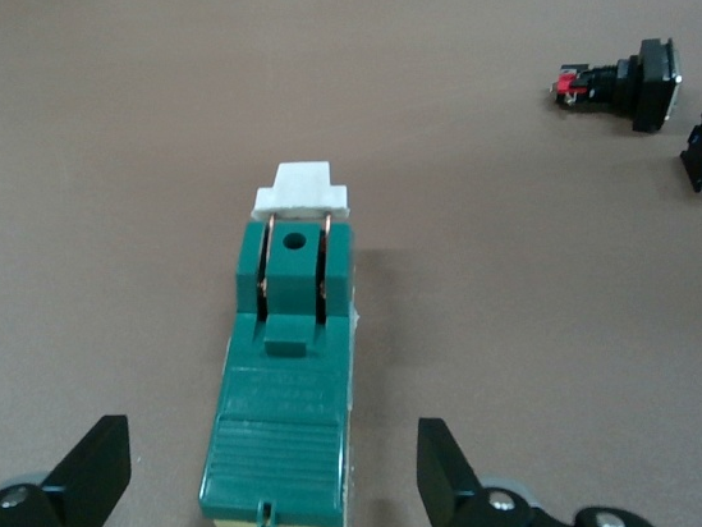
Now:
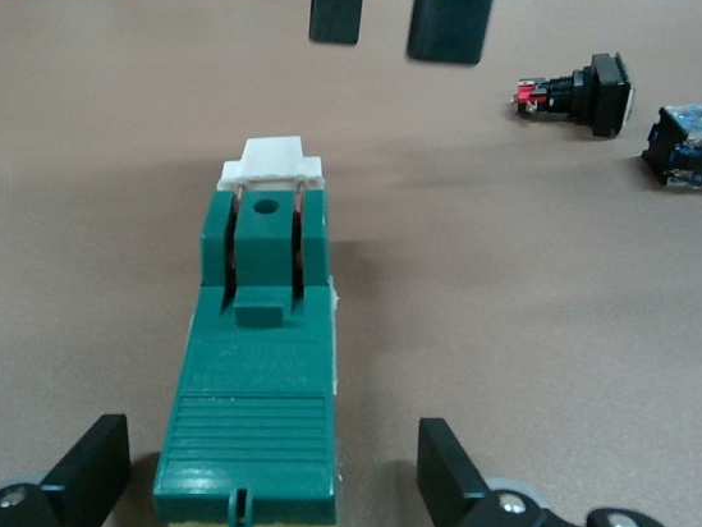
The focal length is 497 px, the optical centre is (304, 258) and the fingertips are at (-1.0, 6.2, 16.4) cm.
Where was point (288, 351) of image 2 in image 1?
[309, 380]
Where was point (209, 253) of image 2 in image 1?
[243, 286]
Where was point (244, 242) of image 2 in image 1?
[274, 278]
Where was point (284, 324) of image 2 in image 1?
[307, 354]
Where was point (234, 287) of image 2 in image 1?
[265, 313]
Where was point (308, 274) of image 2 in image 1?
[331, 304]
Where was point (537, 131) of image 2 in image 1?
[575, 124]
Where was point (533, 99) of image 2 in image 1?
[573, 90]
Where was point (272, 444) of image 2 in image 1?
[292, 465]
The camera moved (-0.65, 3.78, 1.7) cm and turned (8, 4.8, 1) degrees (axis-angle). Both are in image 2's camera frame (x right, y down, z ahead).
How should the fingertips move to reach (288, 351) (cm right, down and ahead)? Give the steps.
In image 1: (309, 380)
Lens distortion: small
With the camera's turn undone = (309, 380) rotated by (-8, -4.8, -1) degrees = (269, 457)
Shift in y = 457 - 351 = 106 px
Pixels from centre = 457 - 258 = 199 px
Depth = (focal length × move down - pixels from centre × move ahead) / shift = (497 × 3.78 - 199 × 1.7) / 106 = (1878.66 - 338.3) / 106 = 1540.36 / 106 = 14.5 cm
Right of the camera = (x - centre x) × depth / focal length = (288 - 304) × 14.5 / 497 = -0.5 cm
Down from the camera = (y - centre y) × depth / focal length = (351 - 258) × 14.5 / 497 = 2.7 cm
Offset = (right, down, depth) - fingertips = (-0.5, 2.7, 14.5) - (-1.0, 6.2, 16.4) = (0.5, -3.5, -1.9) cm
Between the fingers? no
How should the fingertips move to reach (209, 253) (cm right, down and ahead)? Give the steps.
In image 1: (243, 286)
Lens distortion: small
With the camera's turn undone = (243, 286) rotated by (-8, -4.8, -1) degrees = (200, 359)
Shift in y = 359 - 253 = 106 px
Pixels from centre = 359 - 258 = 101 px
Depth = (focal length × move down - pixels from centre × move ahead) / shift = (497 × 3.78 - 101 × 1.7) / 106 = (1878.66 - 171.7) / 106 = 1706.96 / 106 = 16.1 cm
Right of the camera = (x - centre x) × depth / focal length = (209 - 304) × 16.1 / 497 = -3.1 cm
Down from the camera = (y - centre y) × depth / focal length = (253 - 258) × 16.1 / 497 = -0.2 cm
Offset = (right, down, depth) - fingertips = (-3.1, -0.2, 16.1) - (-1.0, 6.2, 16.4) = (-2.1, -6.4, -0.3) cm
Between the fingers? no
